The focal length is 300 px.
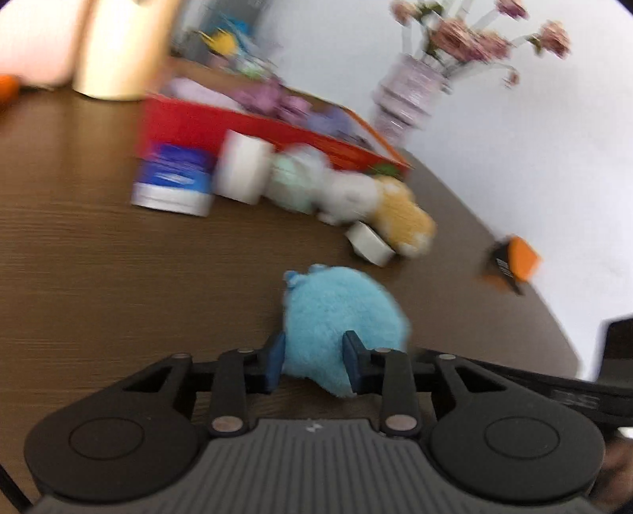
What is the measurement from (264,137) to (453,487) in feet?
0.960

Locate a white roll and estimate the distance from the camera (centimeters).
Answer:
[242,169], 22.8 centimeters

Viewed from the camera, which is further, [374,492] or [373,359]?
[373,359]

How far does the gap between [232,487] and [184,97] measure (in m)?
0.363

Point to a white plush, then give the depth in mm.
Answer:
[349, 193], 284 mm

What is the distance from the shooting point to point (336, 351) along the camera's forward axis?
142 mm

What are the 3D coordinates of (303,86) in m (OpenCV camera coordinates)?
(-0.066, -0.908, 1.402)

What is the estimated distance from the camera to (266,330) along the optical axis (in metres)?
0.180

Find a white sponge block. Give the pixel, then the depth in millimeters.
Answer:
(371, 245), 272 millimeters

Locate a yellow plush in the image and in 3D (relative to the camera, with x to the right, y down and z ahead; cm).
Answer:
(405,217), at (9.2, -4.1, 29.7)

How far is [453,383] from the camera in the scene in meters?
0.074

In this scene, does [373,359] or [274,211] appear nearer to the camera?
[373,359]

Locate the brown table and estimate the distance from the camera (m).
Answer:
(119, 276), 0.155 m

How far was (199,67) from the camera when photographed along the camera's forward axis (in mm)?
368

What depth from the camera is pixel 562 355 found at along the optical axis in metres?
0.373

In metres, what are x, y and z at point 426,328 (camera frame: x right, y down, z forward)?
(0.100, 0.064, 0.253)

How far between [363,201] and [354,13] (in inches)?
54.29

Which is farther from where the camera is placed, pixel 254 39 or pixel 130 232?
pixel 254 39

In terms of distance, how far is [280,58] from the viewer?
164.5 centimetres

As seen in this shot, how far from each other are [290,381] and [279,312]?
0.162 ft

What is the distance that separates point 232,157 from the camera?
8.75 inches

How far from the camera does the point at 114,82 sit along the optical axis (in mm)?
298

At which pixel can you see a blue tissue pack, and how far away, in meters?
[174, 177], 0.208 meters
